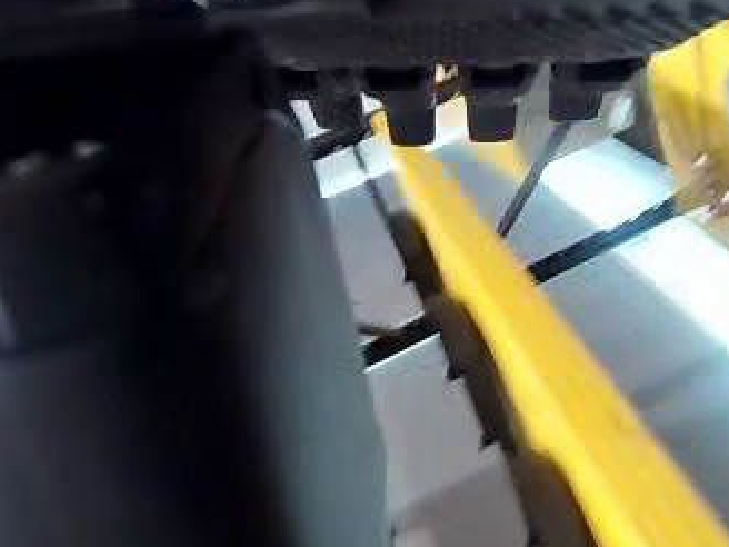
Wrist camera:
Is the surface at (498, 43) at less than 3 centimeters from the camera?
no
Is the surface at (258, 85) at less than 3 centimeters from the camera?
no
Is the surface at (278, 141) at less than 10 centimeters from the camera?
yes
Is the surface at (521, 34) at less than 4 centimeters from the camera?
no
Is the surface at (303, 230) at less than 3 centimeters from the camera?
no
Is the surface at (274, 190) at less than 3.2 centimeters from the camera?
no
